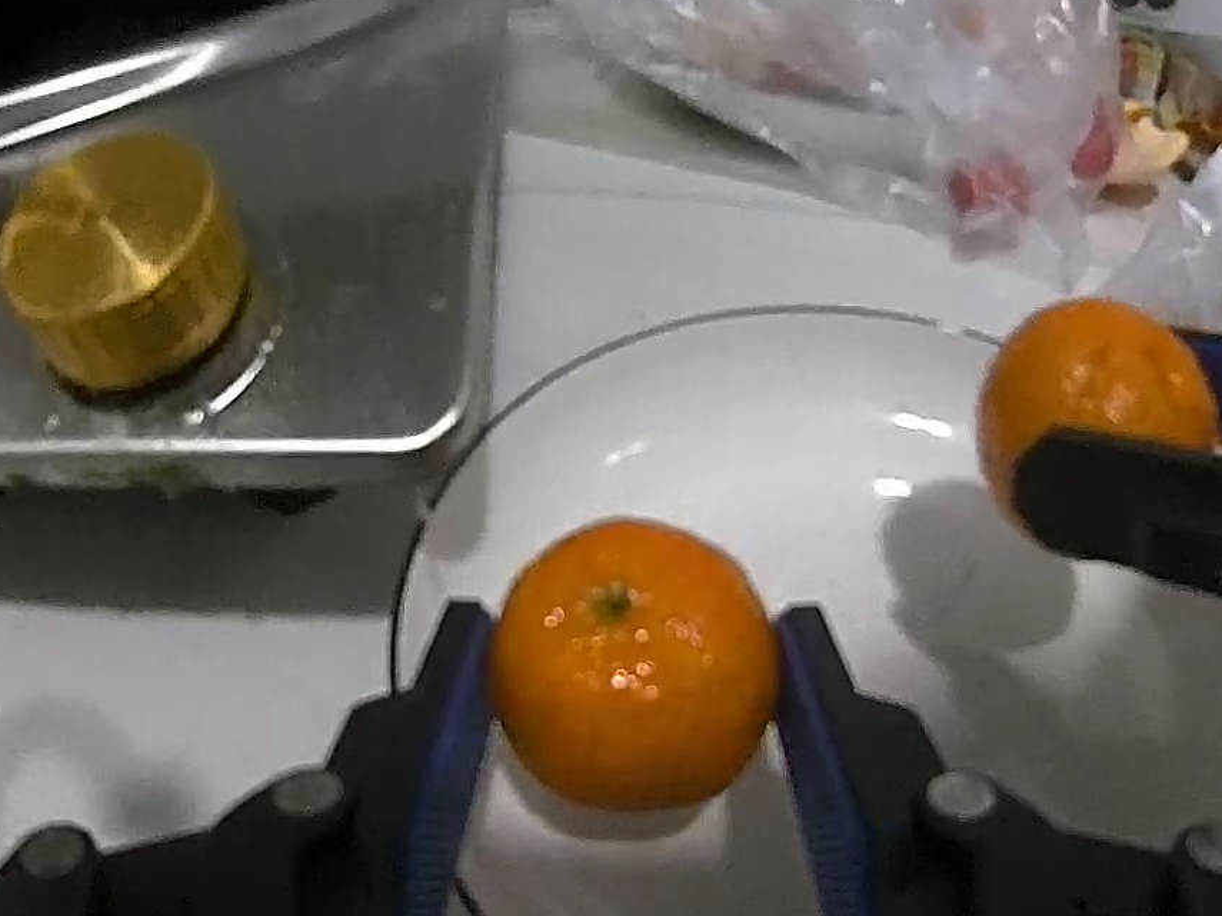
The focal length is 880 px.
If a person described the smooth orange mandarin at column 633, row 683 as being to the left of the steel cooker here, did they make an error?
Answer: yes
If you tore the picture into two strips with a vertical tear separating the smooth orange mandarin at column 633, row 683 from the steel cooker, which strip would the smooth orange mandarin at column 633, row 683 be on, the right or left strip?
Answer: right
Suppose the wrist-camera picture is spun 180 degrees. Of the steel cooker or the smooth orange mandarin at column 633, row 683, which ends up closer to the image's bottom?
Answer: the steel cooker
